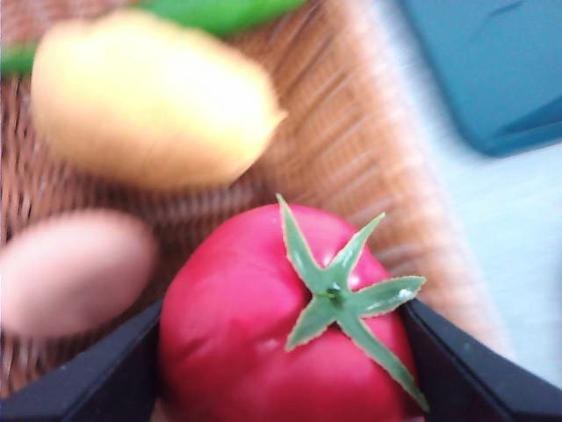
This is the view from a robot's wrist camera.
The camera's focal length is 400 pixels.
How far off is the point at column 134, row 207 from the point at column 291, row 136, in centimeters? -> 8.8cm
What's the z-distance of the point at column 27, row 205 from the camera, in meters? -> 0.189m
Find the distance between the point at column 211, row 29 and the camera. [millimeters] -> 191mm
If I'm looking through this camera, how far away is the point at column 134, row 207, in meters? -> 0.198m
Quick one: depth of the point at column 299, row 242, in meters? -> 0.105m
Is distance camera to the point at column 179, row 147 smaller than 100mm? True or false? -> false
